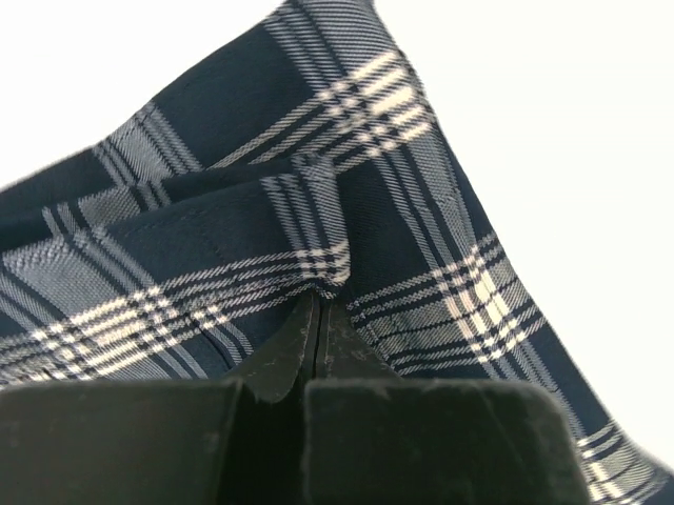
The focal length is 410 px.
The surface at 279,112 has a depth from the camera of 0.138 metres.
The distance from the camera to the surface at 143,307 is 0.143 metres.
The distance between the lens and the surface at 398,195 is 0.143 metres.
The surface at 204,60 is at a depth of 0.135 metres.
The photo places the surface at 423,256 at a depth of 0.146 metres.
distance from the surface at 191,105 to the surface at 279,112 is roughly 0.030 metres
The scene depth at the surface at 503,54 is 0.131 metres.
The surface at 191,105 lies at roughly 0.139 metres from the camera.
